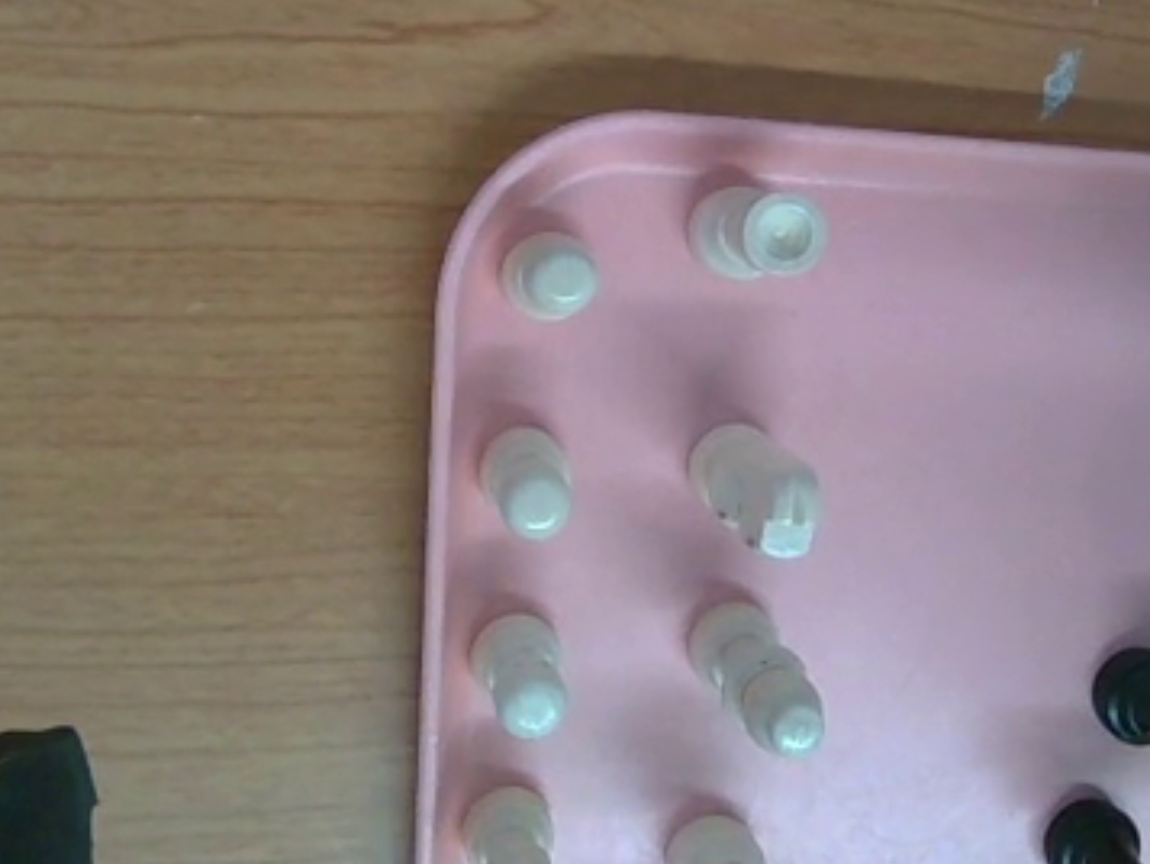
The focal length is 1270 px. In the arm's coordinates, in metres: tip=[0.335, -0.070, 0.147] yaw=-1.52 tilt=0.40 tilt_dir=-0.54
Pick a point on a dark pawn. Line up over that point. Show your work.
Dark pawn: pixel (1145, 704)
Spot straight below the gripper: (510, 491)
Error right in the image ~ 0.125 m
Error up in the image ~ -0.050 m
Image right, in the arm's axes = (cos(yaw), sin(yaw)) = (cos(-1.52), sin(-1.52)) = (0.051, -0.999)
Image up, in the arm's axes = (-sin(yaw), cos(yaw)) = (0.999, 0.051)
Move = error right * image right + error up * image up = 0.125 * (0.051, -0.999) + (-0.050) * (0.999, 0.051) = (-0.044, -0.127) m
Target = tip + move = (0.335, -0.070) + (-0.044, -0.127) = (0.291, -0.197) m
Distance to move = sqrt((-0.044)**2 + (-0.127)**2) = 0.134 m
Lined up to begin with (within 0.02 m)? 0.134 >= 0.02, so no
